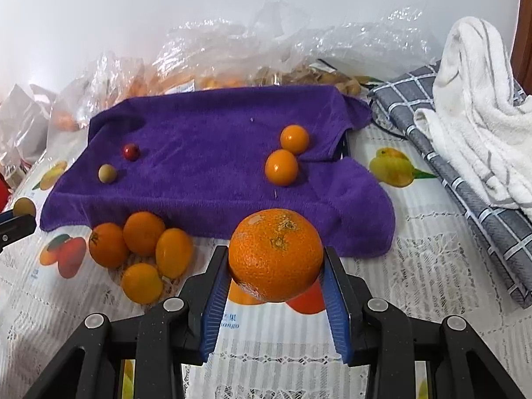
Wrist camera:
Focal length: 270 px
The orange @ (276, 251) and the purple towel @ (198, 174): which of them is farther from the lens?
purple towel
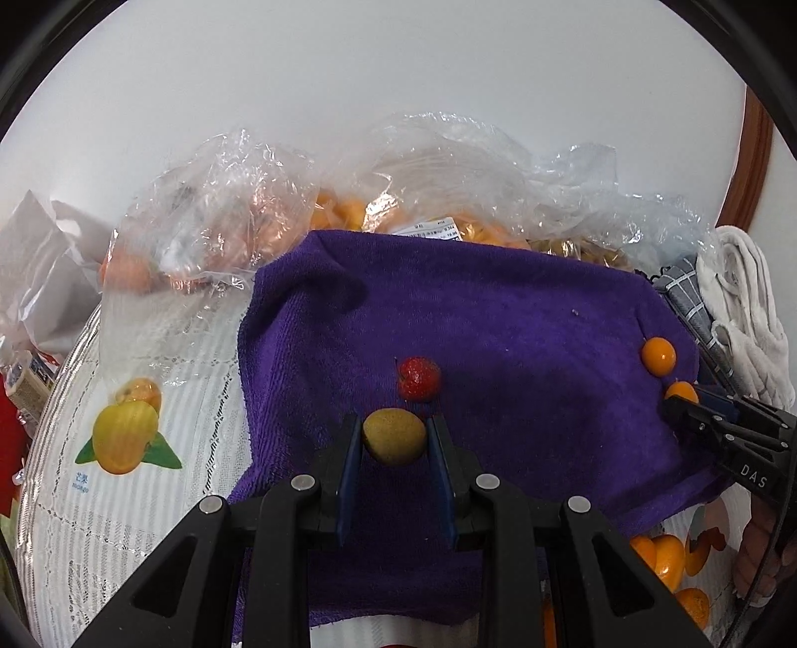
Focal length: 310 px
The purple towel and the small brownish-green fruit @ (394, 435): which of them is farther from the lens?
purple towel
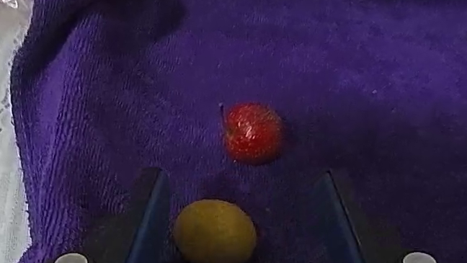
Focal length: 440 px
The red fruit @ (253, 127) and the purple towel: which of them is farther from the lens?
purple towel
